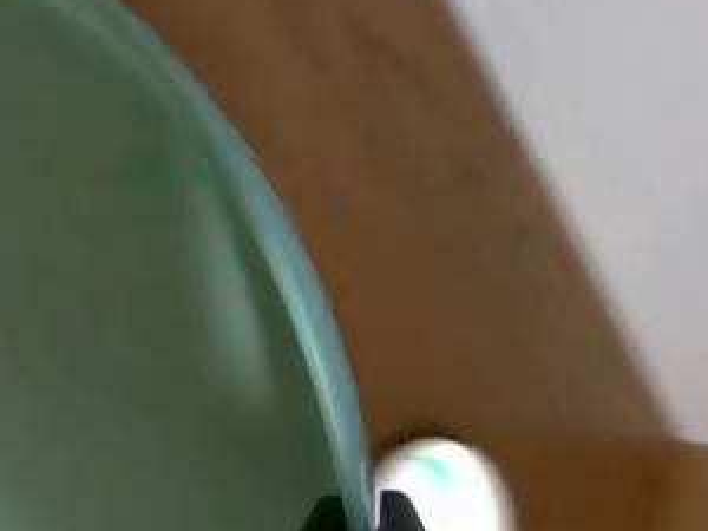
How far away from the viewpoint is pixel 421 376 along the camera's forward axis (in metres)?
0.561

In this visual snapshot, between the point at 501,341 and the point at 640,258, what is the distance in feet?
0.543

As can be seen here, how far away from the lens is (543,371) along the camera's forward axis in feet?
2.365

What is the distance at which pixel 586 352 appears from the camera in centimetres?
79.8

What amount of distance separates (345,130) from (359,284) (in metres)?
0.101

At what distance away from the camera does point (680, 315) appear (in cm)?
75.4

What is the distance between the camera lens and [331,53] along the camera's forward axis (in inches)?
19.62

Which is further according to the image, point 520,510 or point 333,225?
point 520,510

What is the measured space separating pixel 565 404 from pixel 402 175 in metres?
0.329

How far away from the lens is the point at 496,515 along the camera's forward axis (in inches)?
23.55

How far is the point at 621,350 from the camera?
0.836 meters

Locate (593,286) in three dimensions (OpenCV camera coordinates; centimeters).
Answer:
(24.1, 2.2, 77.0)

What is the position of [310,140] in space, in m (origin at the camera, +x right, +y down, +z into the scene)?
(-0.027, -0.078, 0.478)

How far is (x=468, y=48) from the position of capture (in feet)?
1.963

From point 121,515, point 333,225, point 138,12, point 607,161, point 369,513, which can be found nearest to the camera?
point 369,513

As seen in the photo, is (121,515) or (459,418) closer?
(121,515)

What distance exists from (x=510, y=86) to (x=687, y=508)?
564mm

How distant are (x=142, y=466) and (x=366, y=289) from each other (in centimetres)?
40.7

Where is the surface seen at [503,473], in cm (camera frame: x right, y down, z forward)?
(12.8, 17.7, 64.9)

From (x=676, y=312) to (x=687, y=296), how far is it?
0.098ft

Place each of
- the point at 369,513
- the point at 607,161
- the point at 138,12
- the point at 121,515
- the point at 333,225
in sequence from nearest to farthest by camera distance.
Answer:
the point at 369,513, the point at 121,515, the point at 138,12, the point at 333,225, the point at 607,161

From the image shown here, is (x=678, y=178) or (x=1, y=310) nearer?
(x=1, y=310)

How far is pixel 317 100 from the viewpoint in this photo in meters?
0.486
